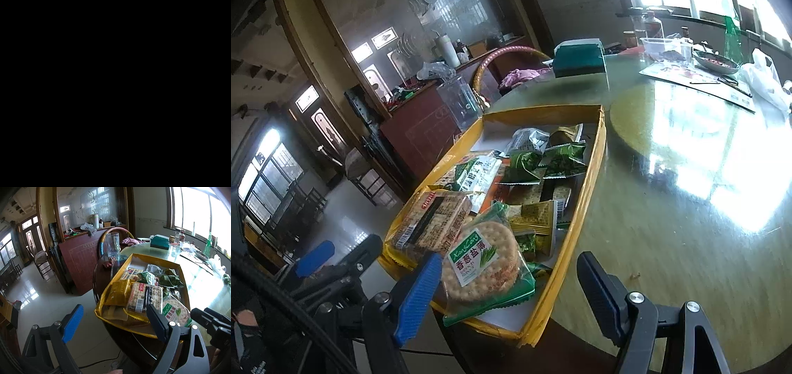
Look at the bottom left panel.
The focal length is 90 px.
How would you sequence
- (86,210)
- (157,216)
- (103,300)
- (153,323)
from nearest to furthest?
(153,323) < (103,300) < (86,210) < (157,216)

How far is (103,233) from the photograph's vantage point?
46.93 inches

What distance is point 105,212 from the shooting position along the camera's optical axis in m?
1.171

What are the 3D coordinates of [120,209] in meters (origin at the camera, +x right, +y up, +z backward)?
(0.120, 1.392, -1.278)

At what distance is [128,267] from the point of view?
0.342 meters

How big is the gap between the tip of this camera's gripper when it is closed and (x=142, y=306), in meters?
0.050

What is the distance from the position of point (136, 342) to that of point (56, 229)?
126.7cm

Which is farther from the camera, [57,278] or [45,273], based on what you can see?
[45,273]

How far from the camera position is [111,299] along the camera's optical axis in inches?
7.65

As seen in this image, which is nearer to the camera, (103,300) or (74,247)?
(103,300)

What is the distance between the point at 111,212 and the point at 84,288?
140.2cm

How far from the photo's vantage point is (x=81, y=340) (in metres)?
0.784

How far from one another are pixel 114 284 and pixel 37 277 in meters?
2.677

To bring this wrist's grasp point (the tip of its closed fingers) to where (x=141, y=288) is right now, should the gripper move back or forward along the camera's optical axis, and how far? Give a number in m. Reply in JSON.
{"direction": "forward", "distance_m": 0.049}

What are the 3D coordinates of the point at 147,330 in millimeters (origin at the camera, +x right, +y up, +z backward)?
(71, -105, -160)

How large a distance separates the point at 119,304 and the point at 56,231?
117.0 cm

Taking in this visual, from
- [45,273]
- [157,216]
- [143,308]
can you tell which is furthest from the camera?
[45,273]

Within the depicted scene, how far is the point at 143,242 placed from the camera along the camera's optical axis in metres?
0.680

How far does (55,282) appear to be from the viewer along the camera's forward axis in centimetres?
154.4

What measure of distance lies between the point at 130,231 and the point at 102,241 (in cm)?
86.5

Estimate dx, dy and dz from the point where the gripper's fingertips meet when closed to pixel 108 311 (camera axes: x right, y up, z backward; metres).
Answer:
(-0.012, -0.032, -0.059)

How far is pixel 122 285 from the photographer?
0.659 feet

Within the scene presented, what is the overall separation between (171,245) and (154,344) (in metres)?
0.776

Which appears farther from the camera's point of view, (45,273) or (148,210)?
(45,273)

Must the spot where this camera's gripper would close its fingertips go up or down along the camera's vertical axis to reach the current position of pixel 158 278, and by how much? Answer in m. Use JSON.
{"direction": "up", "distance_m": 0.047}

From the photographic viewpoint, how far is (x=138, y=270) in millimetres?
298

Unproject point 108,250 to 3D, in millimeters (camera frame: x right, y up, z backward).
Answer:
(-35, 188, -497)
